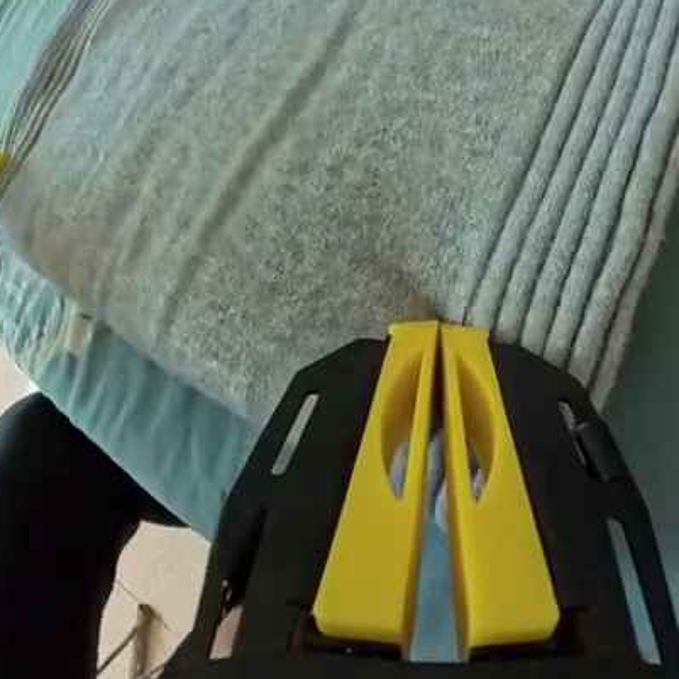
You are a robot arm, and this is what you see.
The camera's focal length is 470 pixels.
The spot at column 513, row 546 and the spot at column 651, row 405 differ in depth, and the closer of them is the spot at column 513, row 546.
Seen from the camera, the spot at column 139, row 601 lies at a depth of 45in.
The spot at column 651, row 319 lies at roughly 6in from the camera.
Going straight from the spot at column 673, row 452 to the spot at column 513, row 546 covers 5in.
